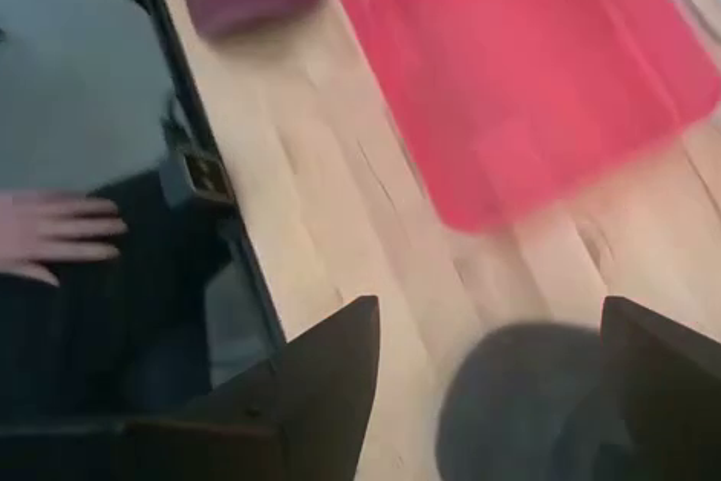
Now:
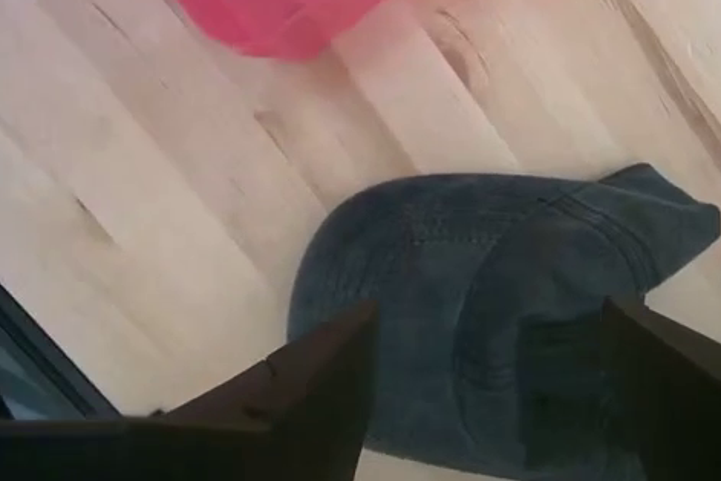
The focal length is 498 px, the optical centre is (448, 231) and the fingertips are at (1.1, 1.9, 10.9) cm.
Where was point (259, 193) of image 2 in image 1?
[444, 311]
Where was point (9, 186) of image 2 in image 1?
[304, 272]
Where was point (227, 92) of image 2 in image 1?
[440, 244]
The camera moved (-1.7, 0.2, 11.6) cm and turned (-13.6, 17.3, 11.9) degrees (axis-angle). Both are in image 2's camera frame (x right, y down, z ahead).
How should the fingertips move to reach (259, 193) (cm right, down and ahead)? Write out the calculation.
Same point in image 1: (444, 311)
Lens distortion: small
Without the rotation = (444, 311) rotated by (13.6, -17.3, -11.9) degrees = (295, 208)
Shift in x = 295 - 259 = 36 px
Pixels from centre = 295 - 448 = -153 px
Depth = (focal length * move right - pixels from centre * move ahead) / shift = (498 * (-1.7) - (-153) * 11.6) / 36 = (-846.6 - (-1774.8)) / 36 = 928.2 / 36 = 25.8 cm
Right of the camera = (x - centre x) * depth / focal length = (259 - 448) * 25.8 / 498 = -9.8 cm
Down from the camera = (y - centre y) * depth / focal length = (193 - 231) * 25.8 / 498 = -2.0 cm
Offset = (right, down, depth) - fingertips = (-9.8, -2.0, 25.8) - (1.1, 1.9, 10.9) = (-10.9, -3.9, 14.9) cm
Between the fingers? no
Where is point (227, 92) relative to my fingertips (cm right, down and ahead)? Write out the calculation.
Same point in image 1: (440, 244)
Lens distortion: small
Without the rotation = (440, 244) rotated by (13.6, -17.3, -11.9) degrees = (273, 140)
Shift in y = 140 - 92 = 48 px
Pixels from centre = 140 - 231 = -91 px
Depth = (focal length * move down - pixels from centre * move ahead) / shift = (498 * 0.2 - (-91) * 11.6) / 48 = (99.6 - (-1055.6)) / 48 = 1155.2 / 48 = 24.1 cm
Right of the camera = (x - centre x) * depth / focal length = (227 - 448) * 24.1 / 498 = -10.7 cm
Down from the camera = (y - centre y) * depth / focal length = (92 - 231) * 24.1 / 498 = -6.7 cm
Offset = (right, down, depth) - fingertips = (-10.7, -6.7, 24.1) - (1.1, 1.9, 10.9) = (-11.8, -8.6, 13.2) cm
Between the fingers? no
